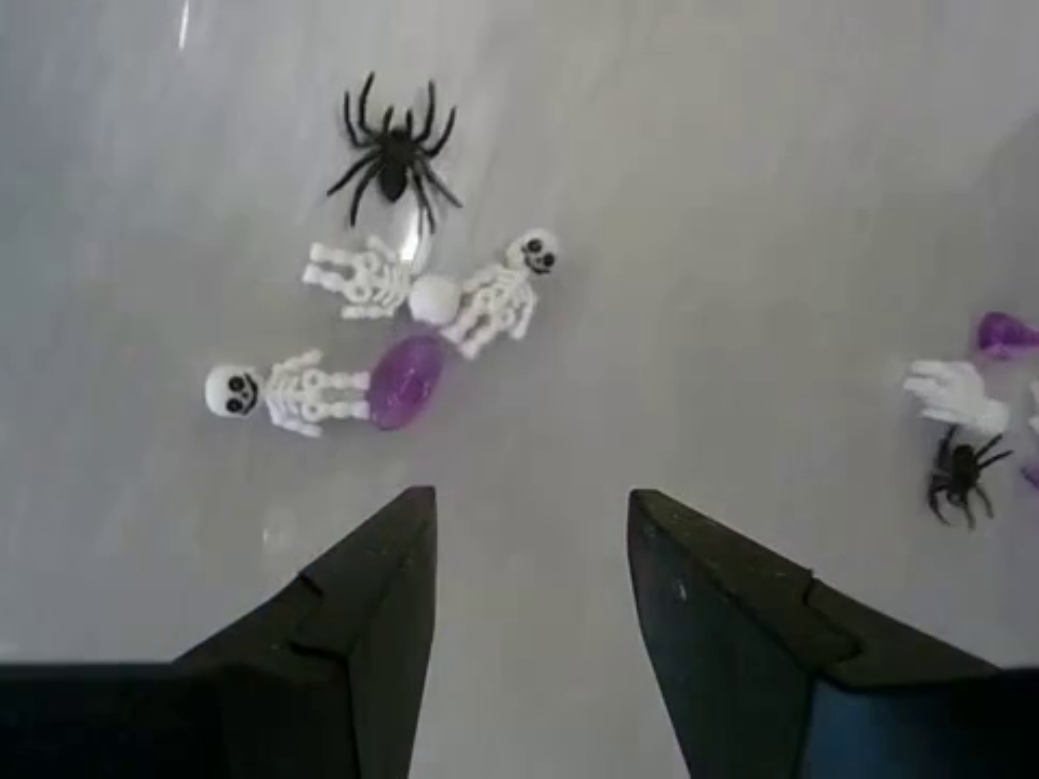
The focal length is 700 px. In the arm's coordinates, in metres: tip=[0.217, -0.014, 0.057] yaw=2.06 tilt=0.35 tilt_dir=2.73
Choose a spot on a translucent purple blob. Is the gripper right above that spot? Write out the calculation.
Translucent purple blob: at (405, 384)
Going straight down, the gripper lands at: (437, 440)
Offset right in the picture: about -0.008 m
Offset up in the picture: about 0.015 m
Picture right, in the arm's axes = (cos(yaw), sin(yaw)) = (cos(2.06), sin(2.06)) = (-0.470, 0.883)
Picture up, in the arm's axes = (-sin(yaw), cos(yaw)) = (-0.883, -0.470)
Move = offset right * picture right + offset up * picture up = -0.008 * (-0.470, 0.883) + 0.015 * (-0.883, -0.470) = (-0.009, -0.014) m
Goal = tip + move = (0.217, -0.014) + (-0.009, -0.014) = (0.208, -0.028) m
Length of the move = sqrt((-0.009)^2 + (-0.014)^2) = 0.017 m
Lined up (within 0.02 m)? 0.017 < 0.02, so yes
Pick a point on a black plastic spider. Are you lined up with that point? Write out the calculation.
Black plastic spider: at (395, 156)
Going straight down, the gripper lands at: (437, 440)
Offset right in the picture: about -0.010 m
Offset up in the picture: about 0.066 m
Picture right, in the arm's axes = (cos(yaw), sin(yaw)) = (cos(2.06), sin(2.06)) = (-0.470, 0.883)
Picture up, in the arm's axes = (-sin(yaw), cos(yaw)) = (-0.883, -0.470)
Move = offset right * picture right + offset up * picture up = -0.010 * (-0.470, 0.883) + 0.066 * (-0.883, -0.470) = (-0.054, -0.040) m
Goal = tip + move = (0.217, -0.014) + (-0.054, -0.040) = (0.163, -0.054) m
Length of the move = sqrt((-0.054)^2 + (-0.040)^2) = 0.067 m
Lined up (within 0.02 m)? 0.067 >= 0.02, so no
